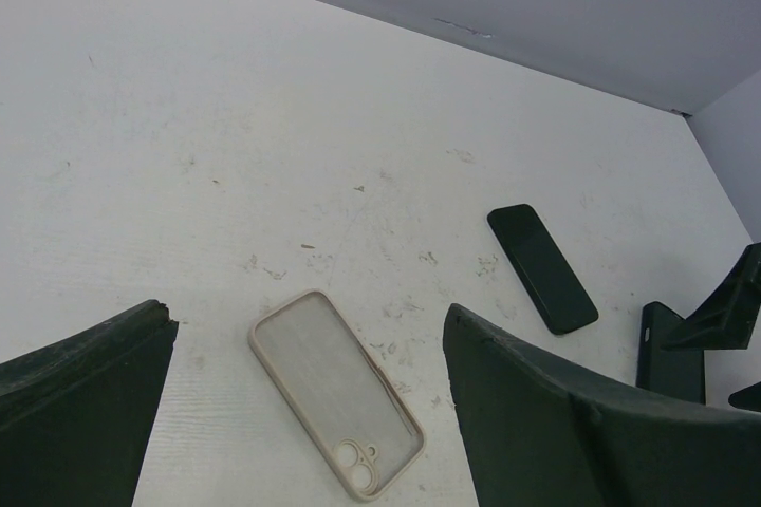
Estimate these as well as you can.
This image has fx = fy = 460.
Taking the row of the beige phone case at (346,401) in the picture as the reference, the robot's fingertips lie above it.
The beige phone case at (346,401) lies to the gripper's right.
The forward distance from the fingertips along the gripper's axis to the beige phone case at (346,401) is 5.5 cm.
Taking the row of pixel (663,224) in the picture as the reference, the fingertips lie below it.
